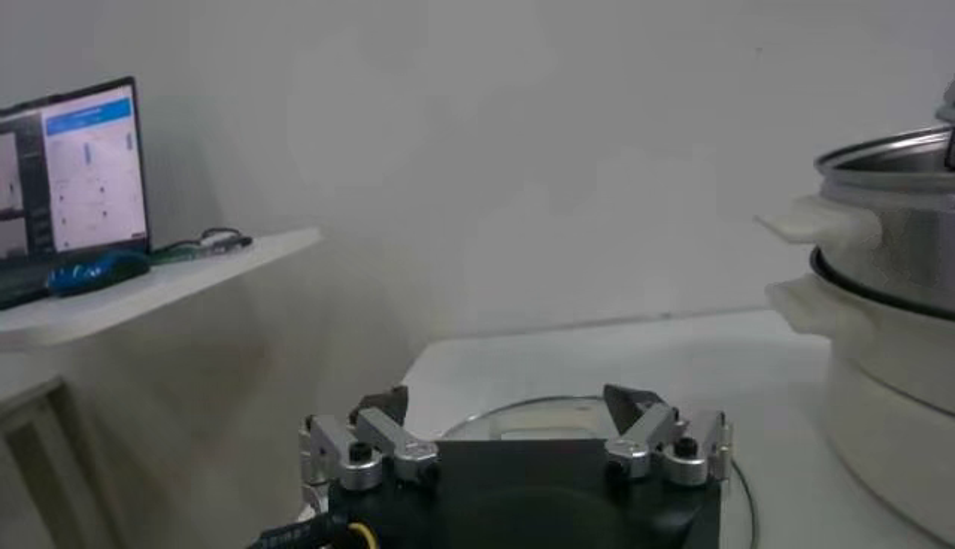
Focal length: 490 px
Q: Measure longest side of the handle seen at (816,311). [centimetres]
A: Approximately 7.2 centimeters.
